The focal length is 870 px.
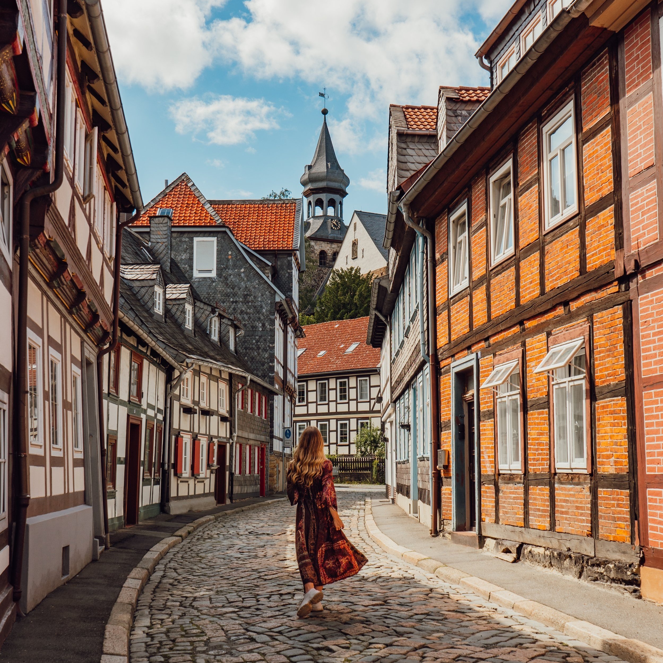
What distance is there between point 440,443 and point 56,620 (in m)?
8.96

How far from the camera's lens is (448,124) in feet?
54.8

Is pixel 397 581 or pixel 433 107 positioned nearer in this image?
pixel 397 581

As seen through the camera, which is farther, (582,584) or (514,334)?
(514,334)

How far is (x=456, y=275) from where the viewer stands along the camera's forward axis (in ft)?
47.6

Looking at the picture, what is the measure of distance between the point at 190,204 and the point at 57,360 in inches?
1122

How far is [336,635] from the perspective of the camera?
6852 mm

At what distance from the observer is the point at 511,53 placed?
15898 millimetres

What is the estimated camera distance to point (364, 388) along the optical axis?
185ft

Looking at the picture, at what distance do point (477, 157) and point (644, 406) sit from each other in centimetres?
576

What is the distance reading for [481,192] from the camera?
12.9 meters

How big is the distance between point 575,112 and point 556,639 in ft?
18.7

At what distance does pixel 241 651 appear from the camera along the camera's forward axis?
634 centimetres

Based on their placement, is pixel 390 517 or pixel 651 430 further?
pixel 390 517

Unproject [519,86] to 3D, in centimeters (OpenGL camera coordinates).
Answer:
(226, 295, -1045)

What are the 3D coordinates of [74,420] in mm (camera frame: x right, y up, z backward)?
(-3345, -1164, -11305)

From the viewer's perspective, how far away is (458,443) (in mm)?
14227

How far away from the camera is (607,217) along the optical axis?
879 cm

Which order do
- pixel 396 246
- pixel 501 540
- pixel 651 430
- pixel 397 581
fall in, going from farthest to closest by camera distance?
pixel 396 246 > pixel 501 540 > pixel 397 581 > pixel 651 430

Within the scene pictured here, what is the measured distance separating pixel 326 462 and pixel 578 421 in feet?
9.82

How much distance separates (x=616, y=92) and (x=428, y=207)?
6637mm

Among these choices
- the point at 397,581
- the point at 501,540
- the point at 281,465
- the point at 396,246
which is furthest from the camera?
the point at 281,465

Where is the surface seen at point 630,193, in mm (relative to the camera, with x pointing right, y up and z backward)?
(2868, 1327, -8320)
